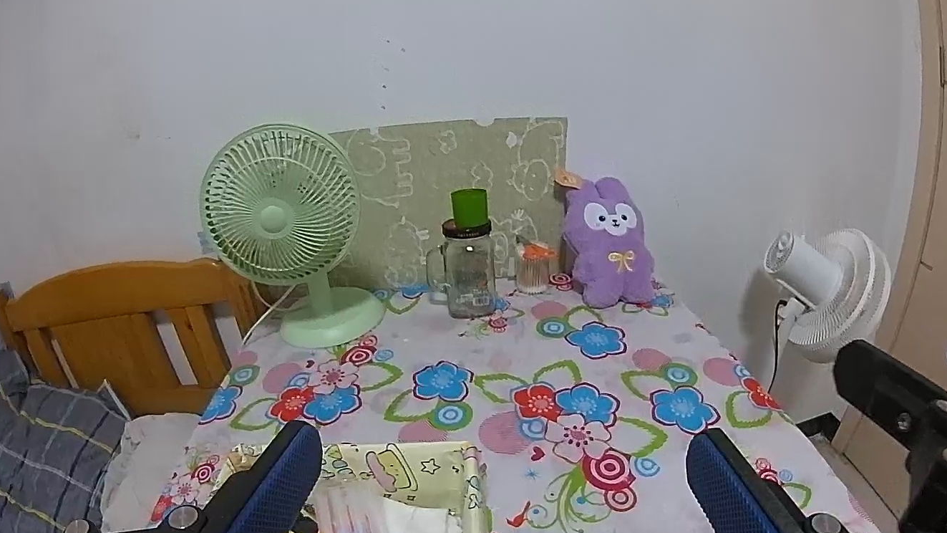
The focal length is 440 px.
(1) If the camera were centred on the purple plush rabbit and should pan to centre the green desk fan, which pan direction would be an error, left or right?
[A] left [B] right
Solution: B
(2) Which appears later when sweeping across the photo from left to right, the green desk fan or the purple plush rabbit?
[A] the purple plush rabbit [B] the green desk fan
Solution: A
